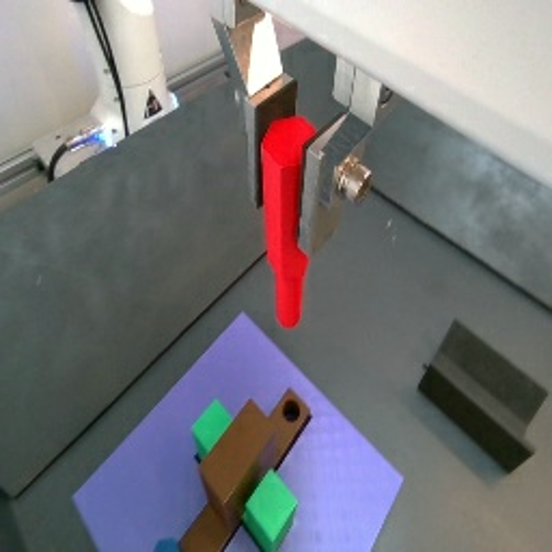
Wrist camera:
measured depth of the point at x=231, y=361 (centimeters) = 40
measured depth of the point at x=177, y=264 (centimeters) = 47
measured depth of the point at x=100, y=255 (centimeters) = 41
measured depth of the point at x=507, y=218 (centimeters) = 54
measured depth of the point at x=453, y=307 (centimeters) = 51
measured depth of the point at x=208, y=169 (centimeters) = 50
